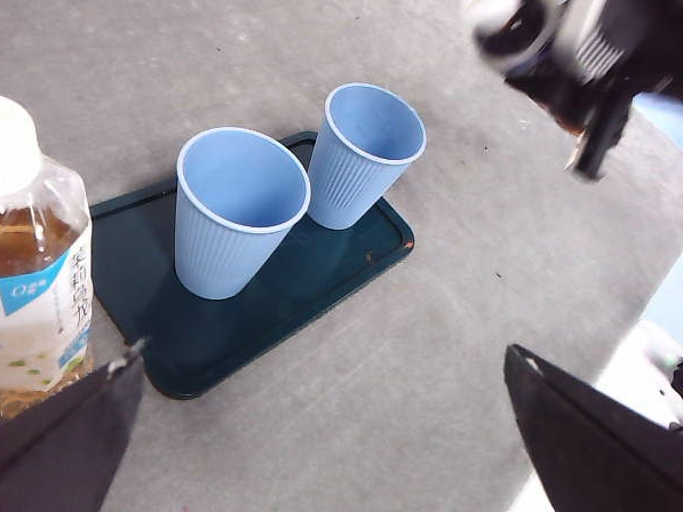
sideways move needed to align with the tray seen at (204, 340)?

Left by 8.7cm

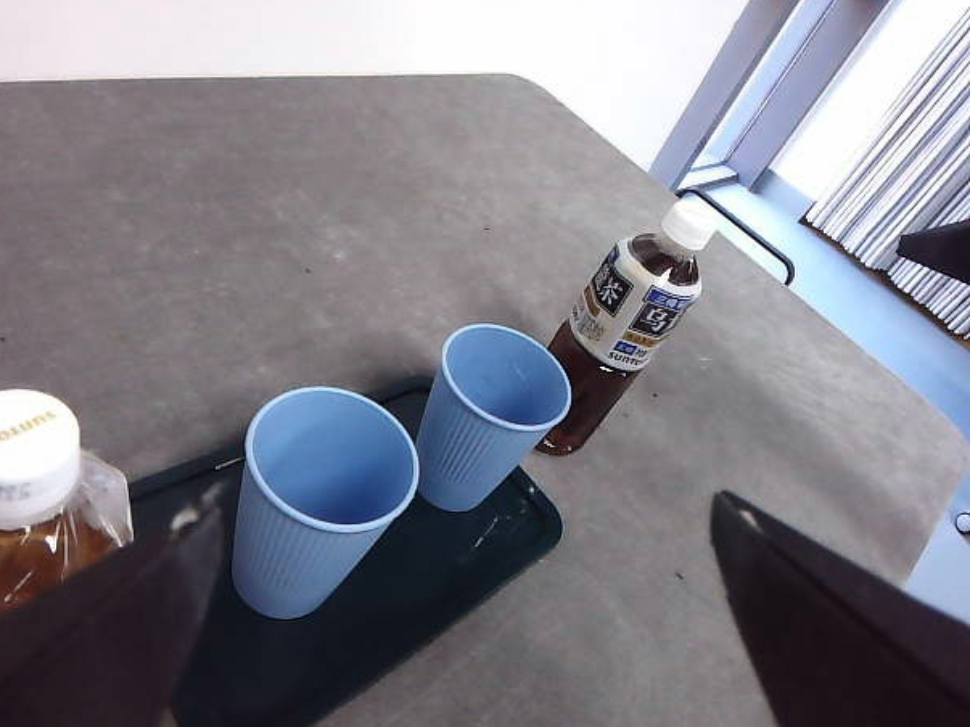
sideways move needed to align with the tray seen at (259, 671)?

Left by 10.5cm

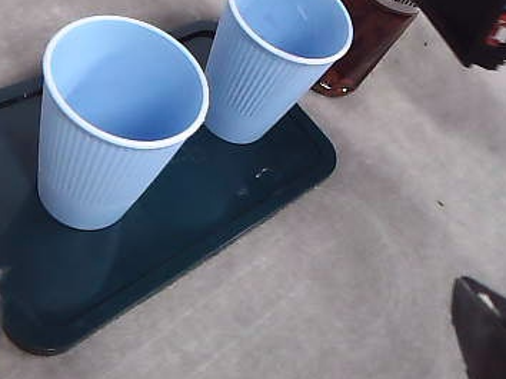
sideways move needed to align with the tray seen at (72, 279)?

Left by 8.9cm

